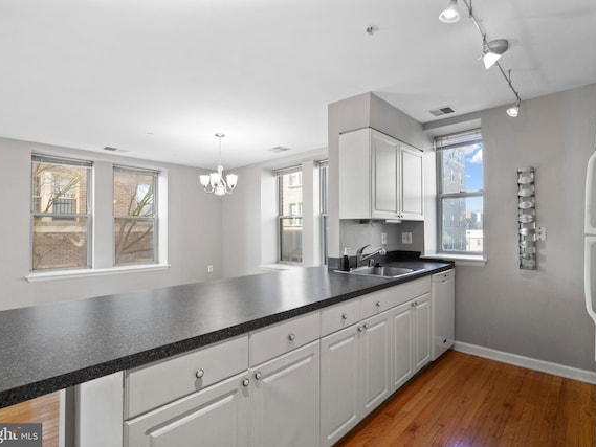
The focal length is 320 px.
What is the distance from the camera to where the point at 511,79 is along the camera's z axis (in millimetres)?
2529

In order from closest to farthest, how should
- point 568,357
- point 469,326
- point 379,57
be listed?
point 379,57
point 568,357
point 469,326

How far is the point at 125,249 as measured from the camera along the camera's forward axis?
17.4 feet

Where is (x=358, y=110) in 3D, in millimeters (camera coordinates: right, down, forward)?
(542, -1006, 2813)

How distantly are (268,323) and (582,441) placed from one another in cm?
210

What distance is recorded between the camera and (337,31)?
1.93m

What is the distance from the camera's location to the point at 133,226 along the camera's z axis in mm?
5387

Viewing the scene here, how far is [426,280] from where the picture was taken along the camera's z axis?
2.79 metres

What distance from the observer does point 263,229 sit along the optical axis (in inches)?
219

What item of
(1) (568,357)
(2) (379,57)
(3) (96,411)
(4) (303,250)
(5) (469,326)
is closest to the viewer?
(3) (96,411)

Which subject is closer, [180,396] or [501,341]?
[180,396]

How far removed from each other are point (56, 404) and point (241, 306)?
77 centimetres

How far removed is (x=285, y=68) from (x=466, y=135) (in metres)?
2.26

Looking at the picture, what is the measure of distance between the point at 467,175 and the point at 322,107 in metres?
1.81

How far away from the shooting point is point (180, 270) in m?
5.64

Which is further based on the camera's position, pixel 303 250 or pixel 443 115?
pixel 303 250

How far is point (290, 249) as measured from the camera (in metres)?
5.61

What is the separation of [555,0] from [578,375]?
110 inches

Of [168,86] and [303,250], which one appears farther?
[303,250]

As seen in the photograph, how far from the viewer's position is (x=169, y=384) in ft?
3.62

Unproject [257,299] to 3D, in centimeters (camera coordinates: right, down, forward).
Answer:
(-22, 42, 174)

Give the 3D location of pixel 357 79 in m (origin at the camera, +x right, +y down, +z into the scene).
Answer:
(0.48, -1.15, 2.52)

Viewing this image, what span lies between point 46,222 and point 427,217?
5087mm
